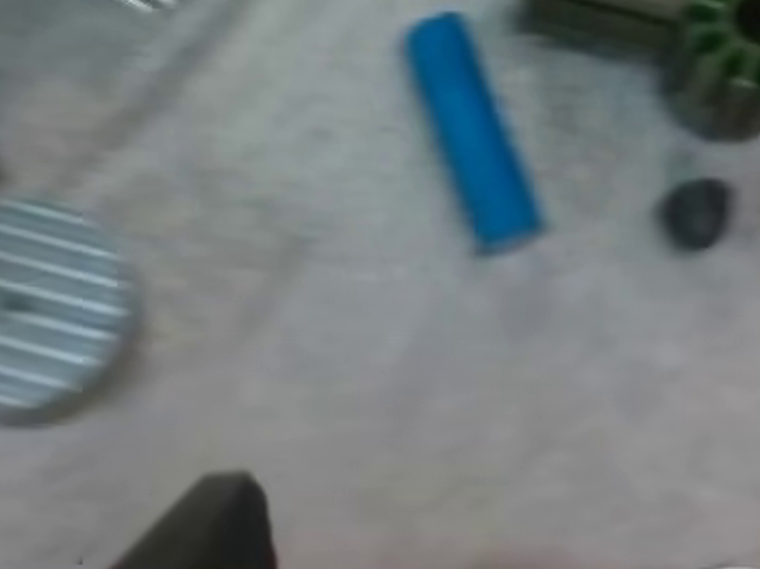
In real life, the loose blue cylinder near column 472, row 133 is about six centimetres long.
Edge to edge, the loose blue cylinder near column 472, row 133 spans two centimetres.
